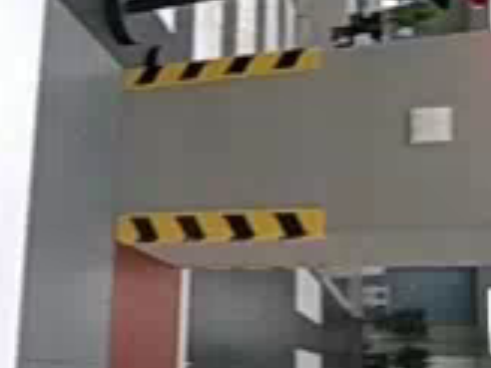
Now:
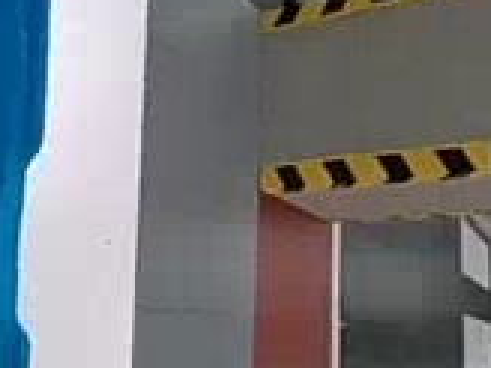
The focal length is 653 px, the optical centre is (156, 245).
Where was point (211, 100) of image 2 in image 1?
[74, 153]
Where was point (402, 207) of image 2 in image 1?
[245, 259]
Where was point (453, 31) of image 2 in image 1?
[293, 109]
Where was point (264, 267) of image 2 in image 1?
[118, 311]
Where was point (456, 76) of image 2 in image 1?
[294, 149]
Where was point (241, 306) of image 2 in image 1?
[94, 351]
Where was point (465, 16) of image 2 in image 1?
[303, 97]
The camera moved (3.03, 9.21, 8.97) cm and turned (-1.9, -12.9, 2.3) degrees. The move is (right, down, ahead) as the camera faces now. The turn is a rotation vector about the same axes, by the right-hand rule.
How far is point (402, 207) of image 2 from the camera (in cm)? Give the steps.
Same point in image 1: (245, 259)
Lens distortion: small
Without the rotation = (245, 259) rotated by (1.9, 12.9, -2.3) degrees = (402, 231)
Shift in y = 231 - 207 = 24 px
Pixels from centre = 231 - 245 = -14 px
Depth = (focal length * move down - pixels from centre * move ahead) / shift = (653 * 9.21 - (-14) * 8.97) / 24 = (6014.13 - (-125.58)) / 24 = 6139.71 / 24 = 255.8 cm
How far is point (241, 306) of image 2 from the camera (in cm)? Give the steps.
Same point in image 1: (94, 351)
Lens distortion: small
Without the rotation = (94, 351) rotated by (1.9, 12.9, -2.3) degrees = (246, 329)
Shift in y = 329 - 306 = 23 px
Pixels from centre = 329 - 245 = 84 px
Depth = (focal length * move down - pixels from centre * move ahead) / shift = (653 * 9.21 - 84 * 8.97) / 23 = (6014.13 - 753.48) / 23 = 5260.65 / 23 = 228.7 cm
